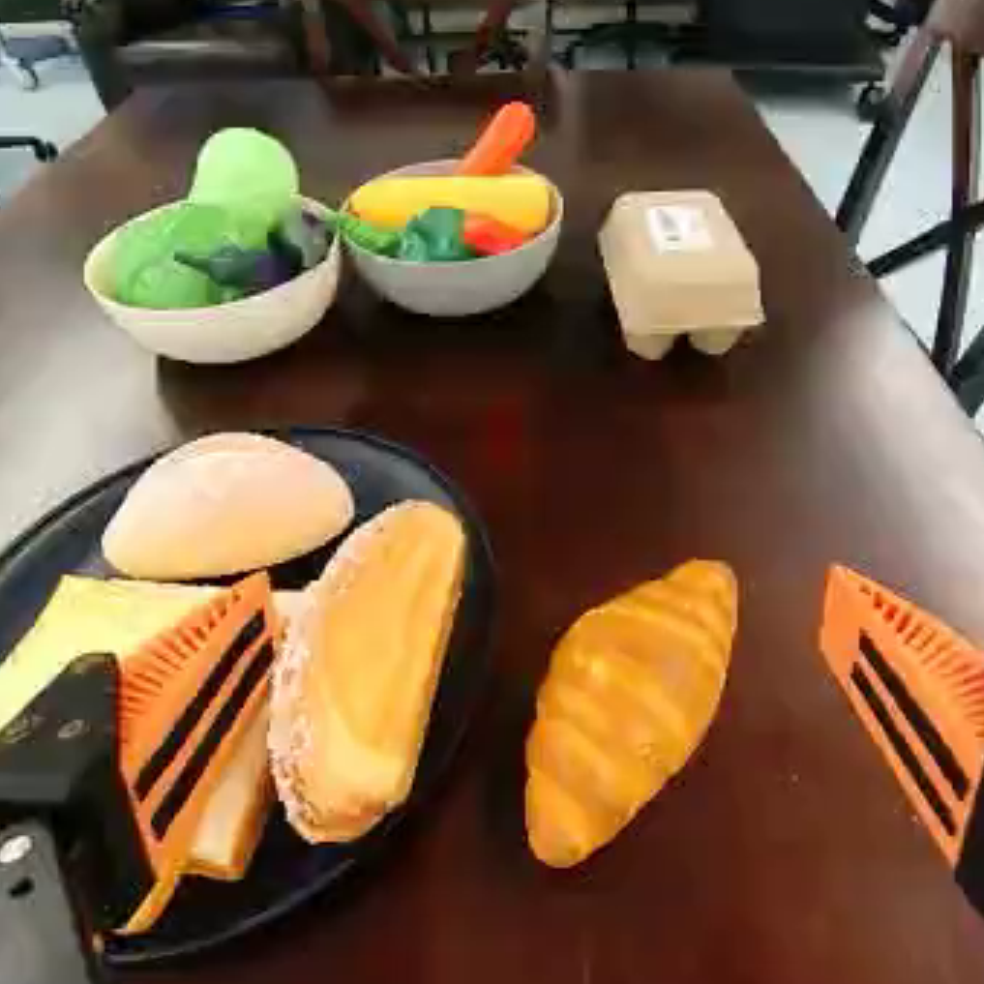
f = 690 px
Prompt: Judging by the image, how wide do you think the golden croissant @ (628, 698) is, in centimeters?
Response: 6.2 centimeters

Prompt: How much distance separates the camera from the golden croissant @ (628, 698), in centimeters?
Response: 26.2 centimeters

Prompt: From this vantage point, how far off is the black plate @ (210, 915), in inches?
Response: 9.4 inches

